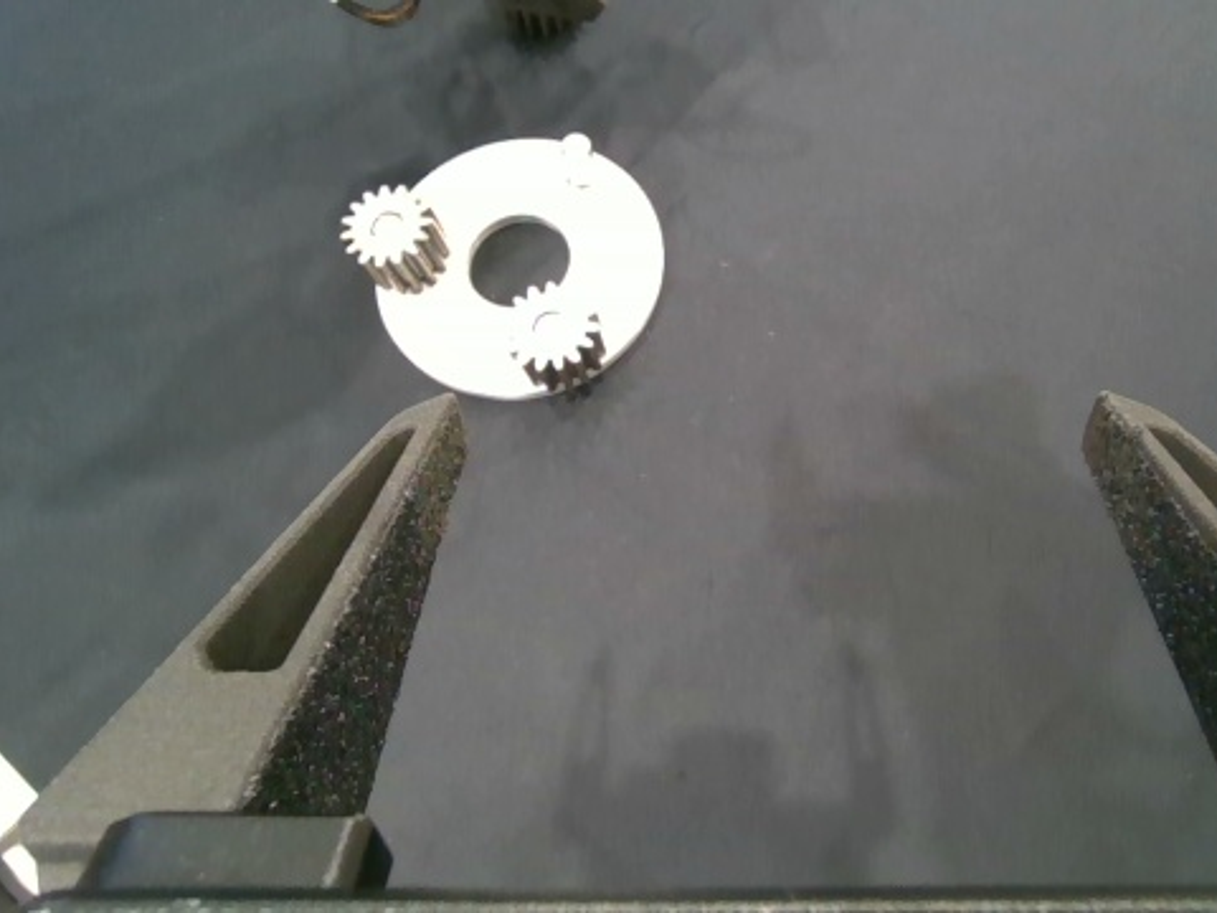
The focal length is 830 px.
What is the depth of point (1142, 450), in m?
0.11
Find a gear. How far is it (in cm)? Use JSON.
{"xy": [391, 226], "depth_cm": 37.8}
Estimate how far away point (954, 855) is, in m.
0.32
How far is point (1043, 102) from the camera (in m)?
0.42
